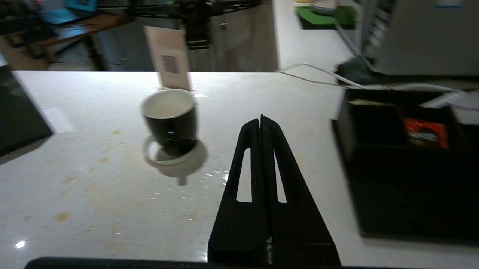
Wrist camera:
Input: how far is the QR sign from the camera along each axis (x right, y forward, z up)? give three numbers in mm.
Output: (-160, 558, 174)
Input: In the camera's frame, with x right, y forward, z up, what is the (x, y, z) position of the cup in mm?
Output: (-125, 427, 53)
